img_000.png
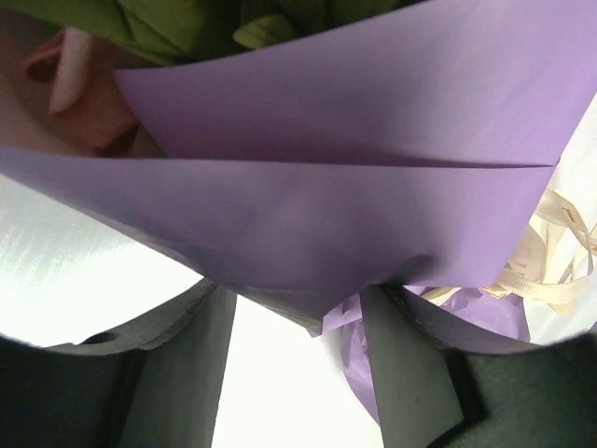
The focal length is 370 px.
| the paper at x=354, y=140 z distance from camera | 8.9 cm |
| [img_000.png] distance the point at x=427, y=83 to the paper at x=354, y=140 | 2.0 cm |
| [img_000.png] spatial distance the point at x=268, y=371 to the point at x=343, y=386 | 8.0 cm |
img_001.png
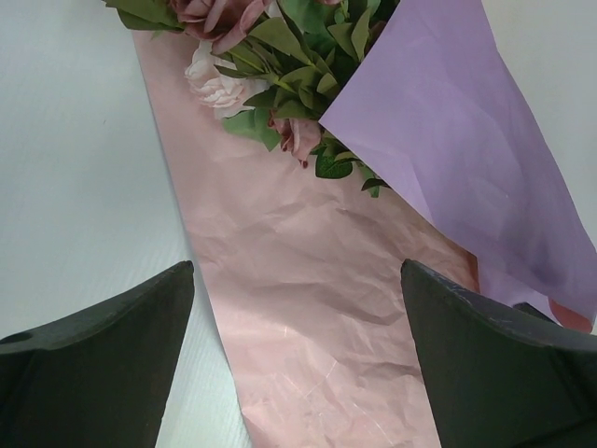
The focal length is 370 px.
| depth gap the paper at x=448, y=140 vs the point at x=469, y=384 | 16.5 cm |
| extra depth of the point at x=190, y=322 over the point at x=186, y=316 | 13.5 cm |
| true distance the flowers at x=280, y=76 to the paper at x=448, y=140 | 12.7 cm |
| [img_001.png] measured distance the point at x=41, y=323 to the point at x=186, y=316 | 16.7 cm |
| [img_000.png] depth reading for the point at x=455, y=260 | 11.6 cm |
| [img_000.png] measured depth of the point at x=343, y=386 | 27.1 cm |
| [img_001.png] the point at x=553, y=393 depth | 6.1 cm |
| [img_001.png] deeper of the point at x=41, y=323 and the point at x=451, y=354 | the point at x=41, y=323 |
